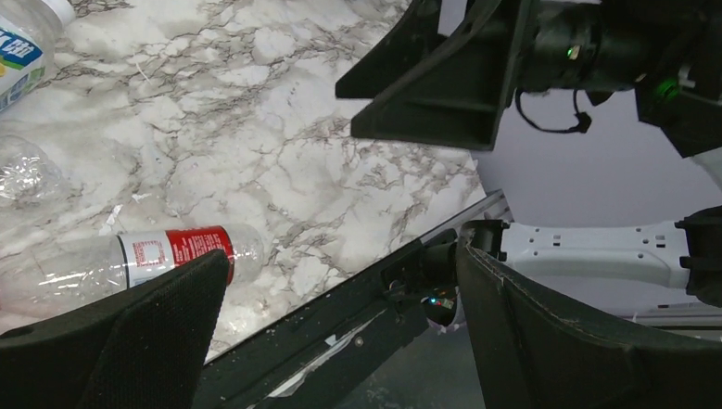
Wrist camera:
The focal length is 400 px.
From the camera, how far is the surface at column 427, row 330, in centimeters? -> Its depth is about 61.6 cm.
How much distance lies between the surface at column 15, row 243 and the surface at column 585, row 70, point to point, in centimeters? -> About 44.5 cm, straight-line.
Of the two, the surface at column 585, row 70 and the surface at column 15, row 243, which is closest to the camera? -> The surface at column 585, row 70 is closest.
